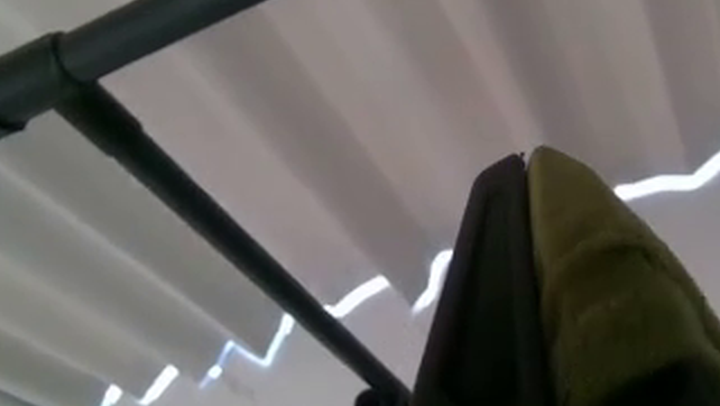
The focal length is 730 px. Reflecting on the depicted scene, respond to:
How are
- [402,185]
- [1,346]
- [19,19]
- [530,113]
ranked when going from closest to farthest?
1. [19,19]
2. [530,113]
3. [402,185]
4. [1,346]

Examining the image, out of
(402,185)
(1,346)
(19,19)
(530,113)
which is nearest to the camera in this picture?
(19,19)

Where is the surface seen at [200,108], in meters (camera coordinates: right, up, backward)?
(-0.256, 0.157, -1.256)

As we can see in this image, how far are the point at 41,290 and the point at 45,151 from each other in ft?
1.18

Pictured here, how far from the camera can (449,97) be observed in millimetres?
1273

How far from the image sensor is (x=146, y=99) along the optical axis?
48.70 inches

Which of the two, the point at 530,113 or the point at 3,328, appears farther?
the point at 3,328

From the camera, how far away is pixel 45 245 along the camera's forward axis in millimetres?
1456

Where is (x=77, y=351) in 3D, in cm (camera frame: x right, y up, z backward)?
(-61.1, -32.7, -170.4)

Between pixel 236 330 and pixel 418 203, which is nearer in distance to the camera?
pixel 418 203

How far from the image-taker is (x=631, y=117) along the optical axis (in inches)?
52.21

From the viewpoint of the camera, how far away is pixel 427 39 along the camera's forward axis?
1.18 m

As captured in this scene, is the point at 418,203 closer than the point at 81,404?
Yes

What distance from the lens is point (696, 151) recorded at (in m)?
1.38

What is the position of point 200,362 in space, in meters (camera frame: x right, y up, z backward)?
(-0.359, -0.372, -1.761)

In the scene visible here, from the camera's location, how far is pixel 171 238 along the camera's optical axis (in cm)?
149.5

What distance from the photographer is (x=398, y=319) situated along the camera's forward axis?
1606 mm

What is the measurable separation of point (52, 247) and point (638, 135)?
1143 mm

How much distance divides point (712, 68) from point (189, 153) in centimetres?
95.4

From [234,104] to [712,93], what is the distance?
86.8 cm

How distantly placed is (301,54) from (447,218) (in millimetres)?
501

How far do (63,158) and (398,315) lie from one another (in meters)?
0.73

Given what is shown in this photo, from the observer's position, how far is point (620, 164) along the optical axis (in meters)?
1.43
